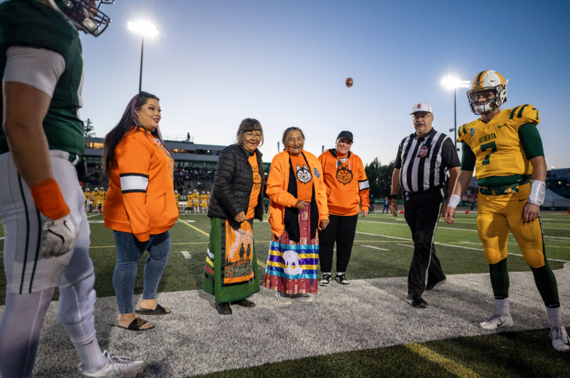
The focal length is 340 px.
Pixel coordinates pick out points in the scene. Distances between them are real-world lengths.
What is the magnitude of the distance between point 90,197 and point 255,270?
24.7 meters

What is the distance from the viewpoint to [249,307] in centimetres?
355

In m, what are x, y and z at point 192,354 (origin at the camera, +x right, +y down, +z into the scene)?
(-0.64, 1.14, 2.36)

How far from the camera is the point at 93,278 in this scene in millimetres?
1818

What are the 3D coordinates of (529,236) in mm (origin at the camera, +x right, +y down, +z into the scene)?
(1955, 378, 2678)

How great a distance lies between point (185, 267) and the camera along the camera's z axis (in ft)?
18.4

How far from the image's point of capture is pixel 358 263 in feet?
19.8

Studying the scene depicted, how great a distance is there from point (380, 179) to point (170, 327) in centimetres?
7596

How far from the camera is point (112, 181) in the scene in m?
2.80

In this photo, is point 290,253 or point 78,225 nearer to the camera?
point 78,225

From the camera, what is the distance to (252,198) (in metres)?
3.62

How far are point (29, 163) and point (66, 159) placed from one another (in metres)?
0.24

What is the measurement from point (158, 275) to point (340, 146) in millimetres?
3010

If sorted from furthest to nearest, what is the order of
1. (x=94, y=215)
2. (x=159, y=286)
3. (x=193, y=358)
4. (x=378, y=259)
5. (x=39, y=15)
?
(x=94, y=215) → (x=378, y=259) → (x=159, y=286) → (x=193, y=358) → (x=39, y=15)

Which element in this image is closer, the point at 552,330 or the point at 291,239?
the point at 552,330

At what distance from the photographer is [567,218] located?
74.1 feet

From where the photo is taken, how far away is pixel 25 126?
1.26m

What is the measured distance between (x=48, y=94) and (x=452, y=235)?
11.9 meters

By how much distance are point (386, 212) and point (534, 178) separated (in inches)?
1203

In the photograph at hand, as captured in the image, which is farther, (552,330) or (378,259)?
(378,259)

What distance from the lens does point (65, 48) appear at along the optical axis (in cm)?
140

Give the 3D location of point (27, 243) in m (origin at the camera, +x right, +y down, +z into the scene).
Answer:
(-1.00, 0.21, 1.35)

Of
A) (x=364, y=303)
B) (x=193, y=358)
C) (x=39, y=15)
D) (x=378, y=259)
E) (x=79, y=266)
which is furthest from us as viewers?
(x=378, y=259)
